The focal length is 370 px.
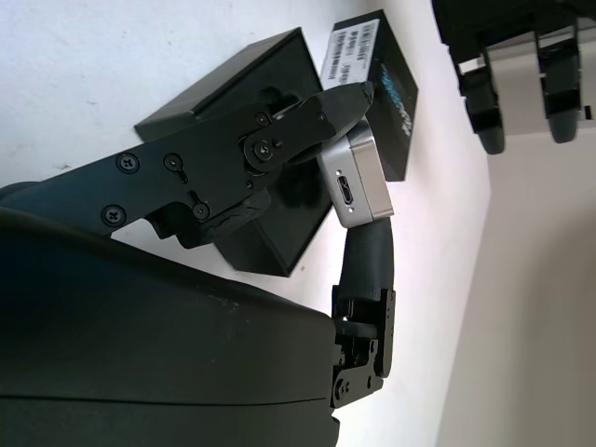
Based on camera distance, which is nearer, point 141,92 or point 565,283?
point 141,92

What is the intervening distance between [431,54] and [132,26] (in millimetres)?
435

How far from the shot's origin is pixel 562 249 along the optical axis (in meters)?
0.968

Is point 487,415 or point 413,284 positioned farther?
point 487,415

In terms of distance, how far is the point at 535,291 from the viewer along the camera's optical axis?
94.6 cm

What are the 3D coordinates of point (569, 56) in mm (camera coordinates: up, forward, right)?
(121, 261, 189)

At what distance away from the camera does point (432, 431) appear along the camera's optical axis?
609 mm

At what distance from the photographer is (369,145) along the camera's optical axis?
0.132 m

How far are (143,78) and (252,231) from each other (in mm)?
79

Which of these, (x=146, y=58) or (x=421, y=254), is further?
(x=421, y=254)

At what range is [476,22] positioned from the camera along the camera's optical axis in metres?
0.254

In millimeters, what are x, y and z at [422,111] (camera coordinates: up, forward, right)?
(145, 469, 150)

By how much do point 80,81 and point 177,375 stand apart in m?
0.123

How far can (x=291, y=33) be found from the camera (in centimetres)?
17.4

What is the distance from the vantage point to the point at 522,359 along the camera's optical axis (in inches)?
34.62

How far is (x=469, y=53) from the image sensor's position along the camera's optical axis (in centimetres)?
28.0

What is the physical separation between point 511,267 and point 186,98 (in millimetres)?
1064

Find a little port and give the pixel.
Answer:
[346,192]
